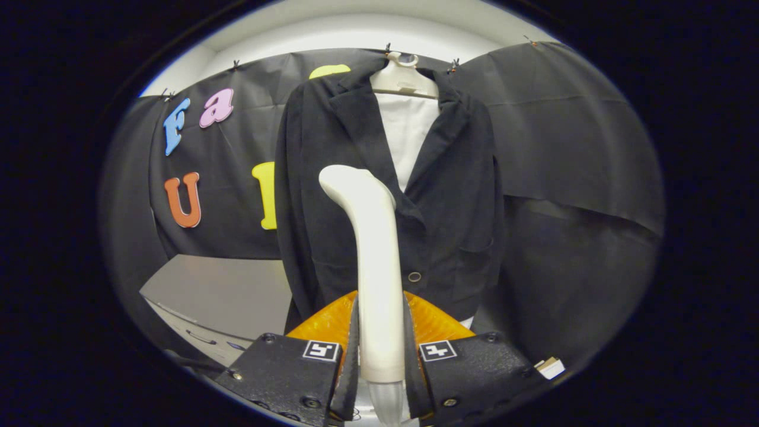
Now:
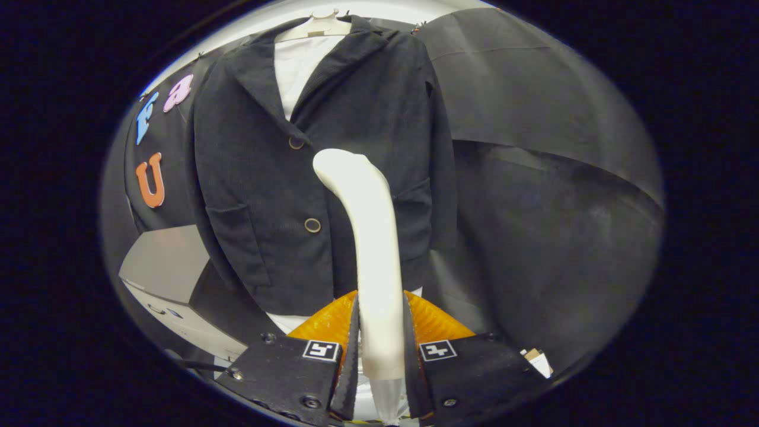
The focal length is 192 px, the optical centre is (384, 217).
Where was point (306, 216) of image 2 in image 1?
[411, 269]
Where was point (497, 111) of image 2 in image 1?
[531, 168]
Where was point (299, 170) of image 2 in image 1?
[412, 234]
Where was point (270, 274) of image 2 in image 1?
hidden
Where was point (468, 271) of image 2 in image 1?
[498, 302]
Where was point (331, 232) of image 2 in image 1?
[426, 280]
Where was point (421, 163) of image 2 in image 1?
[489, 226]
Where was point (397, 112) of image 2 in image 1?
[477, 187]
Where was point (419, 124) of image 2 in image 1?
[489, 196]
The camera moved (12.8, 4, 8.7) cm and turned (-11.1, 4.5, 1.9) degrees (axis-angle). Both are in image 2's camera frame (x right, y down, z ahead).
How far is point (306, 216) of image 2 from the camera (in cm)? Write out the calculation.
In image 1: (411, 269)
Lens distortion: too large to triangulate
Depth by eye ≈ 24.1 cm
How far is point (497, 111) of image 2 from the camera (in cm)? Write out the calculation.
In image 1: (531, 168)
Lens distortion: too large to triangulate
Depth by eye ≈ 35.9 cm
